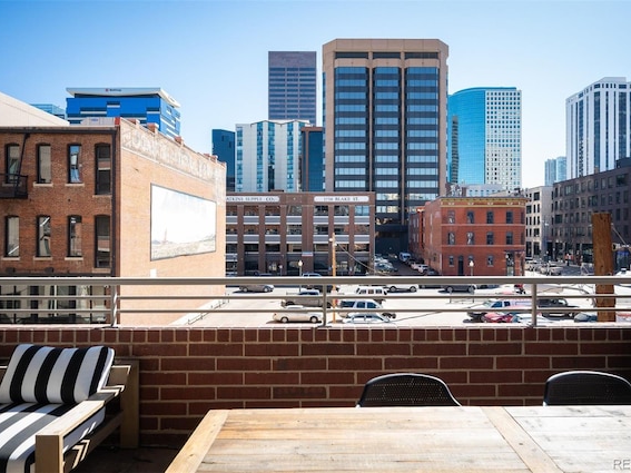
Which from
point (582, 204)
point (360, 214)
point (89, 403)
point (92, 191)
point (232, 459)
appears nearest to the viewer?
point (232, 459)

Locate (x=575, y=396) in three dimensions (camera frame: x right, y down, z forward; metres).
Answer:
(1.90, 1.17, 3.02)

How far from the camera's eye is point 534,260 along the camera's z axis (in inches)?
2662

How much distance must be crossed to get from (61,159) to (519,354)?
25.3m

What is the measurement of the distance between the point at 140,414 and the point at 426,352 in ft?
9.37

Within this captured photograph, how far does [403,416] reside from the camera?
232 cm

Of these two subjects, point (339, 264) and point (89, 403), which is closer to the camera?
point (89, 403)

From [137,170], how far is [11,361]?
22.6 m

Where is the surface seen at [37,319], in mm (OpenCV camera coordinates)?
(-15013, 4514, 23304)

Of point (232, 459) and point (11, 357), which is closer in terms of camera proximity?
point (232, 459)

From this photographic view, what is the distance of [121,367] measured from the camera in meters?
3.91

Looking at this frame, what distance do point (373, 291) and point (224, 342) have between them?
41.2 m

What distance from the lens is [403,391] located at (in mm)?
3052

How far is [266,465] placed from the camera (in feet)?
6.17

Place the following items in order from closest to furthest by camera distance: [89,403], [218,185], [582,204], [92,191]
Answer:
[89,403], [92,191], [218,185], [582,204]

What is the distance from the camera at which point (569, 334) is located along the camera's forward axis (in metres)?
4.12

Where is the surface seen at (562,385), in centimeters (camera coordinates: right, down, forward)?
(182, 110, 305)

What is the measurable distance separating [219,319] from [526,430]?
28596 millimetres

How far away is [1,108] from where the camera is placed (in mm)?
30978

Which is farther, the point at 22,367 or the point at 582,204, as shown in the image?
the point at 582,204

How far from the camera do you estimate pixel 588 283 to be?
12.9ft

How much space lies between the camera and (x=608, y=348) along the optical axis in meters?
4.14

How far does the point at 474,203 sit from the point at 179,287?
110 ft
